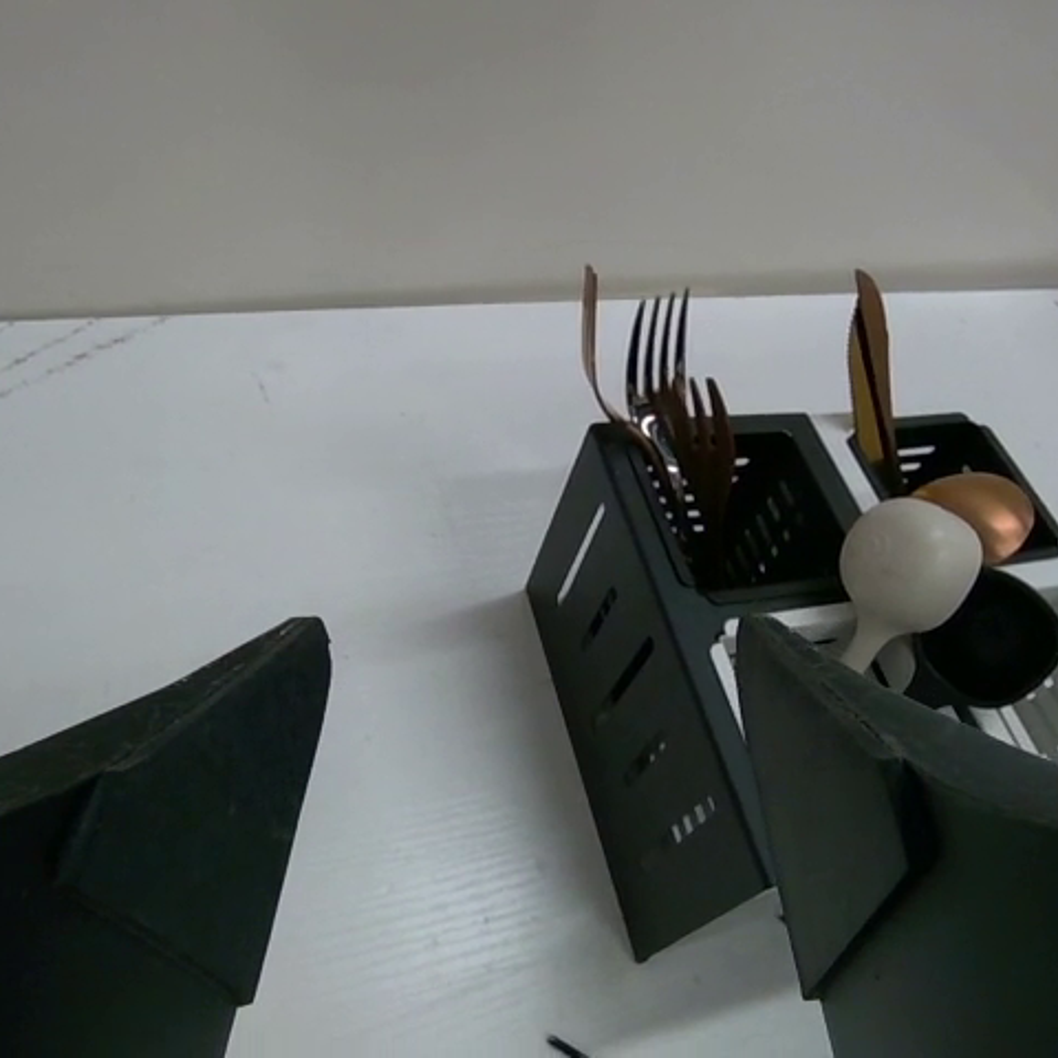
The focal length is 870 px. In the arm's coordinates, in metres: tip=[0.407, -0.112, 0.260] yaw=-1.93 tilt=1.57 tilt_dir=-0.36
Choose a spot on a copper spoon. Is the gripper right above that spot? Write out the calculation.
Copper spoon: pixel (997, 508)
Going straight down, the gripper lands at: (395, 966)
Error right in the picture ≈ 0.191 m
Error up in the picture ≈ 0.126 m
Picture right, in the arm's axes = (cos(yaw), sin(yaw)) = (cos(-1.93), sin(-1.93)) = (-0.352, -0.936)
Picture up, in the arm's axes = (-sin(yaw), cos(yaw)) = (0.936, -0.352)
Move = error right × picture right + error up × picture up = 0.191 × (-0.352, -0.936) + 0.126 × (0.936, -0.352) = (0.051, -0.223) m
New position = tip + move = (0.407, -0.112) + (0.051, -0.223) = (0.458, -0.335) m
Length of the move = √(0.051² + (-0.223)²) = 0.229 m
Lined up (within 0.02 m)? 0.229 ≥ 0.02, so no
